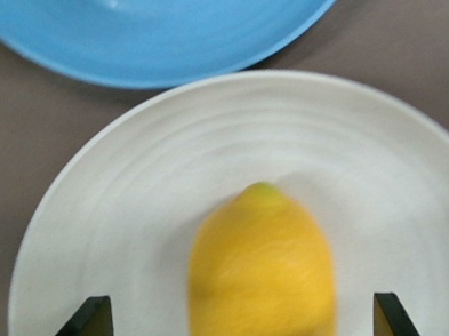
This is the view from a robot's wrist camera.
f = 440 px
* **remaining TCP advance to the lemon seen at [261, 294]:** 9 millimetres
